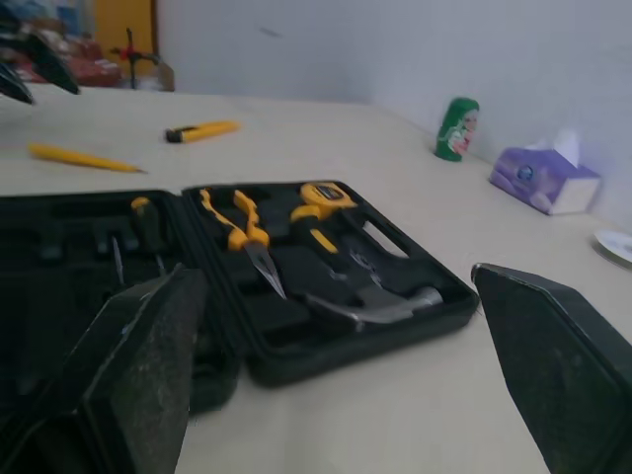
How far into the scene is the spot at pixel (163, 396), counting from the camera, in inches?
2.7 inches

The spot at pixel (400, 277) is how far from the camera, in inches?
12.6 inches

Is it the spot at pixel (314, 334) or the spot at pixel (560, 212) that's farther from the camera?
the spot at pixel (560, 212)

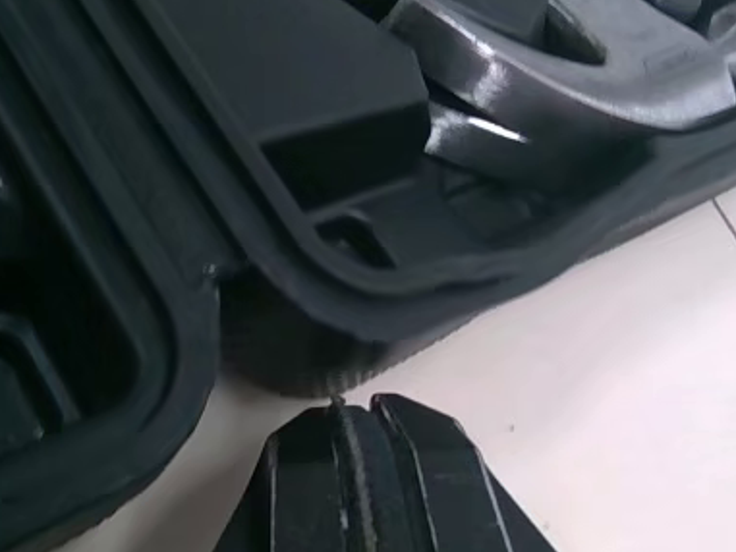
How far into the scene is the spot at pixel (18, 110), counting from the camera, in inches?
3.5 inches

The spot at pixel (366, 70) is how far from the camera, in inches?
4.7 inches

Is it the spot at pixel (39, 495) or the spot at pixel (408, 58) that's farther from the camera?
the spot at pixel (408, 58)

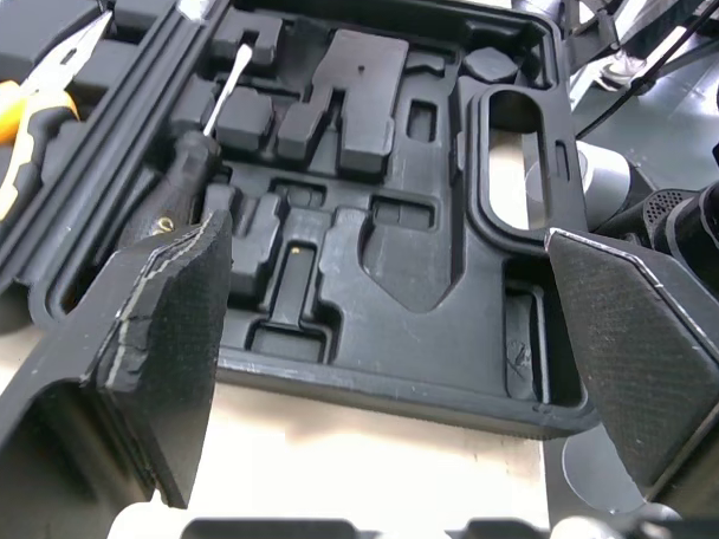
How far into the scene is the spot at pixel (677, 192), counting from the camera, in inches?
12.8 inches

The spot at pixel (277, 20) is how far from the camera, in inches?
9.5 inches

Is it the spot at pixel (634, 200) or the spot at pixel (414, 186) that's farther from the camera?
the spot at pixel (634, 200)

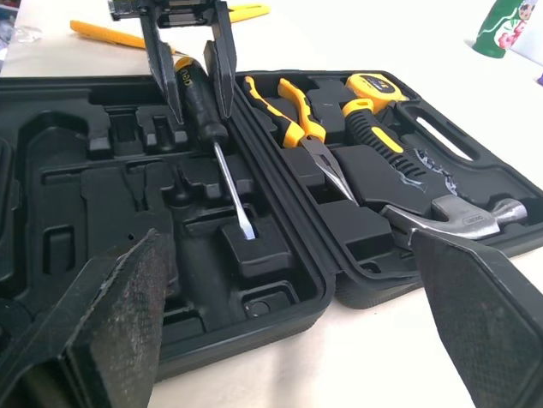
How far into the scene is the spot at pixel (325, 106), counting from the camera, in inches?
11.3 inches

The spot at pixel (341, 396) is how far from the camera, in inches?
6.0 inches

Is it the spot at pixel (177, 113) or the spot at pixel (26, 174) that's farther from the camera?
the spot at pixel (177, 113)

